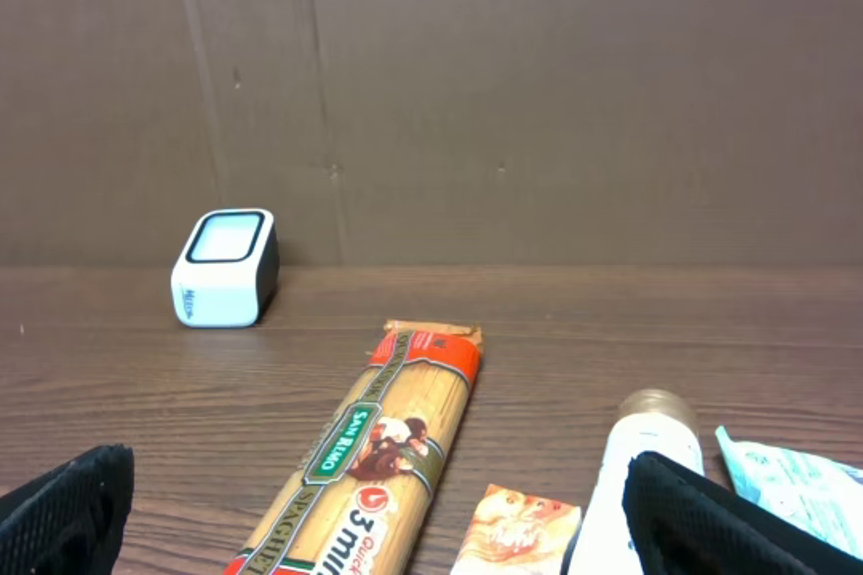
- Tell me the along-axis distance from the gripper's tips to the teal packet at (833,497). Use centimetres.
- roughly 12.7 cm
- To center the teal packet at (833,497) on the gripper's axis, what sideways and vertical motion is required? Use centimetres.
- 23.5 cm right / 14.0 cm down
